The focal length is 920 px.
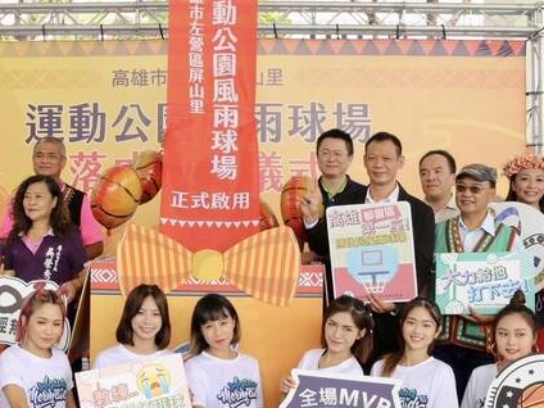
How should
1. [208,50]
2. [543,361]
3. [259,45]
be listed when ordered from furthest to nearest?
1. [259,45]
2. [208,50]
3. [543,361]

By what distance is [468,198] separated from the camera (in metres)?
3.90

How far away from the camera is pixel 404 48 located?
22.6ft

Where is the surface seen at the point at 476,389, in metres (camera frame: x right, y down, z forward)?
(0.75, 0.69, 3.49)

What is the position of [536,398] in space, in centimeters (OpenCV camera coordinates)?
(90, 67, 324)

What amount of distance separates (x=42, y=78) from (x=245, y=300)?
374 cm

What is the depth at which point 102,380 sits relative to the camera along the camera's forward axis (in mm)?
3291

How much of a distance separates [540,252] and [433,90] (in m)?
3.13

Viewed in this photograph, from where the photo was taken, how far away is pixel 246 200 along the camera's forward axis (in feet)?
13.0

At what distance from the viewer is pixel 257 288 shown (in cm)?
378

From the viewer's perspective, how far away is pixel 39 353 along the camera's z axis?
3441mm

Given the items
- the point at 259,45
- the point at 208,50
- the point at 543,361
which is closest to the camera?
the point at 543,361

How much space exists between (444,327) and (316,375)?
0.79 m

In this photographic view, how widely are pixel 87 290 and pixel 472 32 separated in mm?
3965

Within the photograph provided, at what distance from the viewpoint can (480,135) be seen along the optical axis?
22.8ft

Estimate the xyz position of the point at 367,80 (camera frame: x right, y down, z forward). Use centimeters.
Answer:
(71, -92, 691)

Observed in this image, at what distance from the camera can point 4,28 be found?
6689 mm

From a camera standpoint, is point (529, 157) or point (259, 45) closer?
point (529, 157)

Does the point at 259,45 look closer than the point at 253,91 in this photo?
No

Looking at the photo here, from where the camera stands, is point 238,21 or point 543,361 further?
point 238,21

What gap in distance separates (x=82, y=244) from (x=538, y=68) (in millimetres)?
3925

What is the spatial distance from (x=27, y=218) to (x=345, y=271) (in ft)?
4.59

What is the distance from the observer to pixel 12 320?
365 cm
